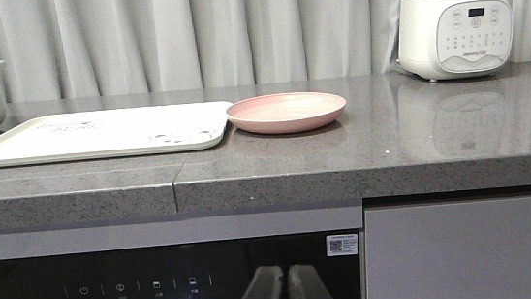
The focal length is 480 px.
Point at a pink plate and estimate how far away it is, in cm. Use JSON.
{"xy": [292, 112], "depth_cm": 83.4}
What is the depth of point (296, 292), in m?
0.10
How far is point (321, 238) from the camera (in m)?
0.62
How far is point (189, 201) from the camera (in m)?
0.58
